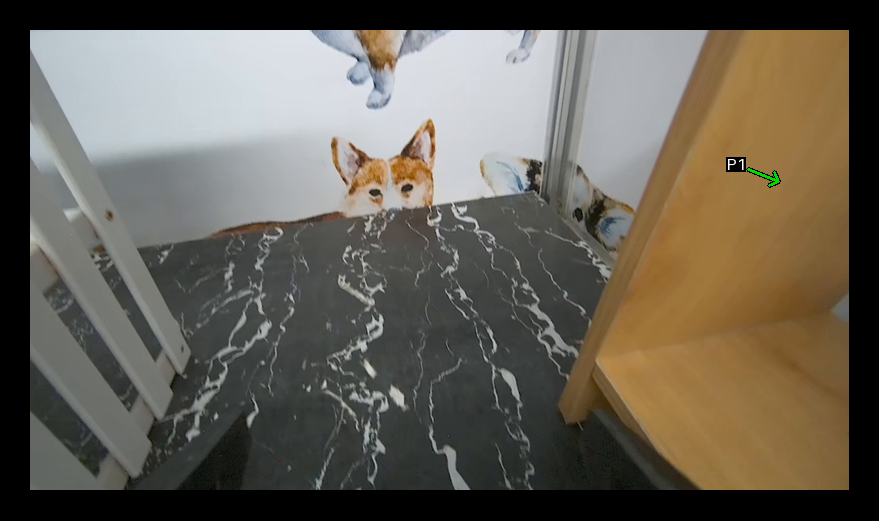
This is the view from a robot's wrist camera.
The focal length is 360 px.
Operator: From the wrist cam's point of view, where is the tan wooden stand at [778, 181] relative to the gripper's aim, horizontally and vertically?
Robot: right: 13.7 centimetres, up: 4.2 centimetres
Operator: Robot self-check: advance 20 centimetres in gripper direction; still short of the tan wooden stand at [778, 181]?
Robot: no
